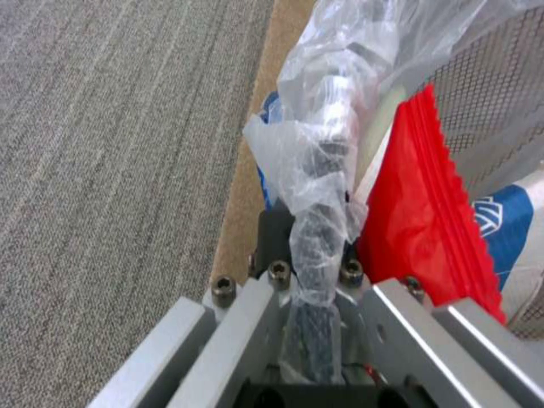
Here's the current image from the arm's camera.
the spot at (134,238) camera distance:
41.9 cm
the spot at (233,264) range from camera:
42.5 cm
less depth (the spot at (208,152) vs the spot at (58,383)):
the spot at (58,383)
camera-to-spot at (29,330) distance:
35.9 cm
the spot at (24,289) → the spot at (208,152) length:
29.8 cm
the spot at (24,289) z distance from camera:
37.2 cm
